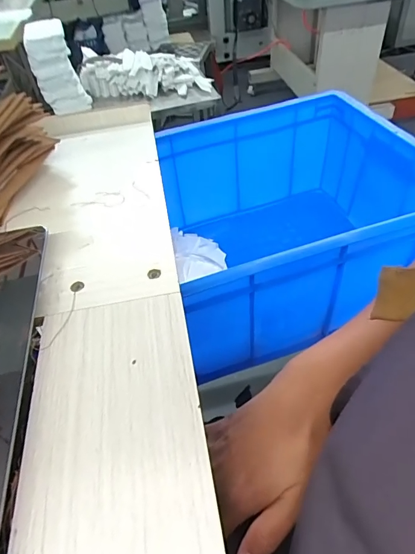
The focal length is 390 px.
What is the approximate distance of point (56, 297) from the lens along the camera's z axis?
0.336 metres

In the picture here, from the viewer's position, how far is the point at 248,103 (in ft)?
8.765

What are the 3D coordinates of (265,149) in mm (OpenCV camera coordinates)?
(106, -232, 708)

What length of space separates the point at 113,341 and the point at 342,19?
5.993 ft

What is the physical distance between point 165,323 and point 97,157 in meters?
0.306

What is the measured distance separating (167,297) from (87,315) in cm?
6.7

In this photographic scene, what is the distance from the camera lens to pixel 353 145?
677 mm

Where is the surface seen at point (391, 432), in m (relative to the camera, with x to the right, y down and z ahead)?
(0.073, 0.062, 0.155)

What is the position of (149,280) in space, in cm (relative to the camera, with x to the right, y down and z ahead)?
(-5.0, 0.3, 34.1)

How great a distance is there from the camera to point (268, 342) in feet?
1.737

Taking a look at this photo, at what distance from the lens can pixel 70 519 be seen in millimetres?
213

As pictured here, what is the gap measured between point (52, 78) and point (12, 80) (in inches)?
49.48

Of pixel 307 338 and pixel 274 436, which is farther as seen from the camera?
pixel 307 338

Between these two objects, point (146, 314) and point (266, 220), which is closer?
point (146, 314)

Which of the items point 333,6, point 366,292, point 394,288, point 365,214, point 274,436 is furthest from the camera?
point 333,6

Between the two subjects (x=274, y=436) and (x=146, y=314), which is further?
(x=146, y=314)

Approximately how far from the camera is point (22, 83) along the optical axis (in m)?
2.467

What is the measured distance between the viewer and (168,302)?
32.1cm

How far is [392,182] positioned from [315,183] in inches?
8.07

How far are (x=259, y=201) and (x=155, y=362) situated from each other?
0.556 meters

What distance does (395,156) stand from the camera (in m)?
0.580

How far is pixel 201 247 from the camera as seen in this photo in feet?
2.254

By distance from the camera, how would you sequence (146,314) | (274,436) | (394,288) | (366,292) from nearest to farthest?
(394,288)
(274,436)
(146,314)
(366,292)
